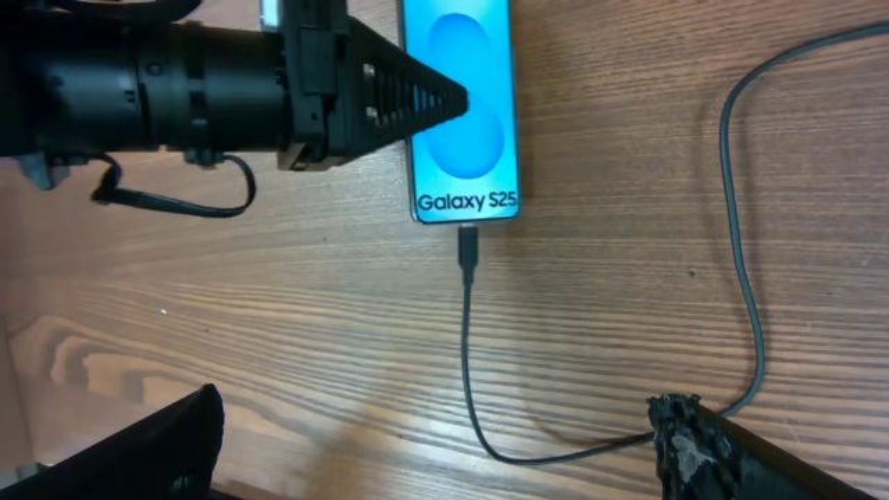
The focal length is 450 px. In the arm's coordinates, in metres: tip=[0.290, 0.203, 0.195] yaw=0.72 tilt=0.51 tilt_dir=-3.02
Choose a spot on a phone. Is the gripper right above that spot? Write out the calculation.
Phone: at (466, 153)
Going straight down, the gripper lands at: (583, 260)
Gap right in the image ≈ -0.064 m
Gap up in the image ≈ 0.065 m
Image right, in the arm's axes = (cos(yaw), sin(yaw)) = (cos(0.72), sin(0.72)) = (0.752, 0.659)
Image up, in the arm's axes = (-sin(yaw), cos(yaw)) = (-0.659, 0.752)
Move = gap right · image right + gap up · image up = -0.064 · (0.752, 0.659) + 0.065 · (-0.659, 0.752) = (-0.091, 0.007) m
New position = tip + move = (0.290, 0.203) + (-0.091, 0.007) = (0.199, 0.210) m
Distance to move = √((-0.091)² + 0.007²) = 0.091 m
Lined up (within 0.02 m)? 0.091 ≥ 0.02, so no
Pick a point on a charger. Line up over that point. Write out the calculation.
Charger: at (468, 249)
Going straight down, the gripper lands at: (583, 260)
Gap right in the image ≈ -0.075 m
Gap up in the image ≈ 0.003 m
Image right, in the arm's axes = (cos(yaw), sin(yaw)) = (cos(0.72), sin(0.72)) = (0.752, 0.659)
Image up, in the arm's axes = (-sin(yaw), cos(yaw)) = (-0.659, 0.752)
Move = gap right · image right + gap up · image up = -0.075 · (0.752, 0.659) + 0.003 · (-0.659, 0.752) = (-0.058, -0.047) m
New position = tip + move = (0.290, 0.203) + (-0.058, -0.047) = (0.232, 0.156) m
Distance to move = √((-0.058)² + (-0.047)²) = 0.075 m
Lined up already (within 0.02 m)? 0.075 ≥ 0.02, so no
